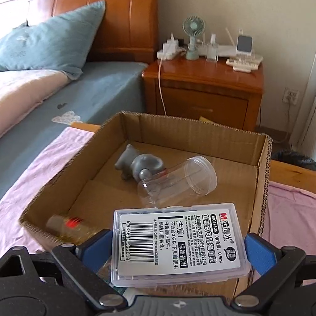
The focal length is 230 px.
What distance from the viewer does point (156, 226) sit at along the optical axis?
5.34 inches

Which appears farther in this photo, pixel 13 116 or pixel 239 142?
pixel 13 116

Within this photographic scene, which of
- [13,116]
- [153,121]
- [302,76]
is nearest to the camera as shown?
[153,121]

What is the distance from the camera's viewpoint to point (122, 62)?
1.051 m

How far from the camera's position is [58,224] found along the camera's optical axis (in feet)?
0.800

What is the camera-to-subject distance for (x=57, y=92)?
85.3cm

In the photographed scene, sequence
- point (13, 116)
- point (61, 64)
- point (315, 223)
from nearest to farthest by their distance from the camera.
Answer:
point (315, 223)
point (13, 116)
point (61, 64)

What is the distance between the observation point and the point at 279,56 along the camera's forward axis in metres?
0.970

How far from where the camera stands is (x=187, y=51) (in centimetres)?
97.4

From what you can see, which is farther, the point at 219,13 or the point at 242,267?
the point at 219,13

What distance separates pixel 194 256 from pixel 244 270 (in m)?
0.030

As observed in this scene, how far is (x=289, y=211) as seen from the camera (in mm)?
294

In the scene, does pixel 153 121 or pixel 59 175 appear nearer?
pixel 59 175

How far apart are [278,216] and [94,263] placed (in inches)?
10.88

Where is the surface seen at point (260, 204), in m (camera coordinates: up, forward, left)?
(-0.050, 0.229, -0.111)

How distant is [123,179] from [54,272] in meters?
0.270

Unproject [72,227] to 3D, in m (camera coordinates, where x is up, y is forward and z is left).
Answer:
(-0.076, 0.238, 0.097)

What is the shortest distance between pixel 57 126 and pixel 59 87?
292mm

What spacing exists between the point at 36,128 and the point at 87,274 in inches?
28.81

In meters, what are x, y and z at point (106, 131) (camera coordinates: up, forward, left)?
(0.044, 0.366, 0.084)

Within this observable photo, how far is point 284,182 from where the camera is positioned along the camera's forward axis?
338 millimetres

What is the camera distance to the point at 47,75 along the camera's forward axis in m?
0.813

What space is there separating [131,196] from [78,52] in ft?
2.794
